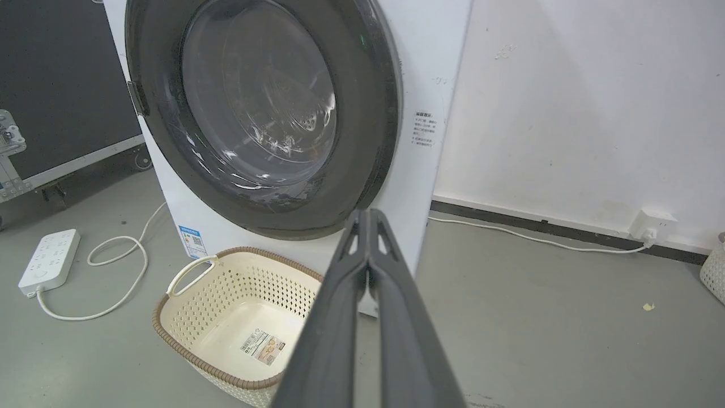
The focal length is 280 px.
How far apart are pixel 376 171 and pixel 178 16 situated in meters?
0.391

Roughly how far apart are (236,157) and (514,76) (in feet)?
2.491

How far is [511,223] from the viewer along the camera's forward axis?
96.9cm

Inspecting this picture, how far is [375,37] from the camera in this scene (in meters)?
0.316

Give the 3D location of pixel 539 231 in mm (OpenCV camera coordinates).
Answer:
(619, 103, 949)

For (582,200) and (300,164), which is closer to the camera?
(300,164)

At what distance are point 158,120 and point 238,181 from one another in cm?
18.0

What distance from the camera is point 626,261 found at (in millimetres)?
853

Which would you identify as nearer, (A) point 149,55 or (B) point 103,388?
(A) point 149,55

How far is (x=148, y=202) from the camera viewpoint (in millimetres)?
1040

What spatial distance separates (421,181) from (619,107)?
722 mm

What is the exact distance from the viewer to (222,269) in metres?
0.617

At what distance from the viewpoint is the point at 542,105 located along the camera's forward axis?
77.7 cm

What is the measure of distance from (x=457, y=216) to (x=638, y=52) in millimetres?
661

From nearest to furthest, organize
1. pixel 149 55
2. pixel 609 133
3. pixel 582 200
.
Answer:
pixel 149 55 < pixel 609 133 < pixel 582 200

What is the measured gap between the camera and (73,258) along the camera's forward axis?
778mm

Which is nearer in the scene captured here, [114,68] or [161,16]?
[161,16]

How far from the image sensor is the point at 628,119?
73.3 cm

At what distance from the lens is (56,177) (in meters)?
0.893

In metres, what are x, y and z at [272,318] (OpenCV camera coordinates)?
(-0.205, 0.272, 0.642)

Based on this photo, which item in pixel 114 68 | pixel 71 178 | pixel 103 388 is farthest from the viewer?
pixel 71 178

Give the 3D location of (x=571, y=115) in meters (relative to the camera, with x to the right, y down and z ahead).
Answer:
(0.596, -0.246, 0.767)

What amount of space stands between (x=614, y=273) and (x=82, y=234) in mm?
1687
